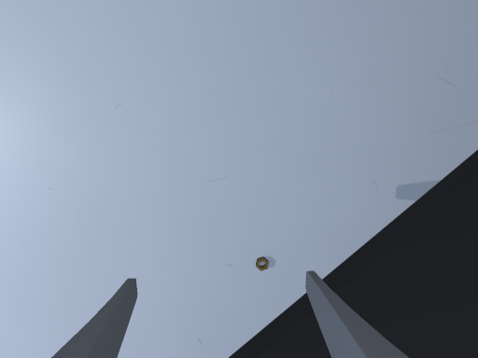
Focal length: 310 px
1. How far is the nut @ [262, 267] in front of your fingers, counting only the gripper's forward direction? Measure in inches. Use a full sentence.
Measured along the approach axis, the fingertips are short of the nut @ [262, 267] by 4.7 inches.
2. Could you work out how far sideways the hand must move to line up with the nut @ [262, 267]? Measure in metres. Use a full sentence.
Measured left/right from the fingertips, the nut @ [262, 267] sits 0.034 metres right.
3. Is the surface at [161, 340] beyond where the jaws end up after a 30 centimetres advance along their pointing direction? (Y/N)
N
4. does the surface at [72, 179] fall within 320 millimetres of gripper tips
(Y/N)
Y
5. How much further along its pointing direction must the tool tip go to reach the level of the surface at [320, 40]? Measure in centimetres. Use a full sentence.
Only counting the approach direction, the surface at [320, 40] is forward of the fingertip plane by 11.9 centimetres.
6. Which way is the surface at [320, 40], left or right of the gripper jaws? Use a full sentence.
In this image, the surface at [320, 40] sits on the gripper's right.
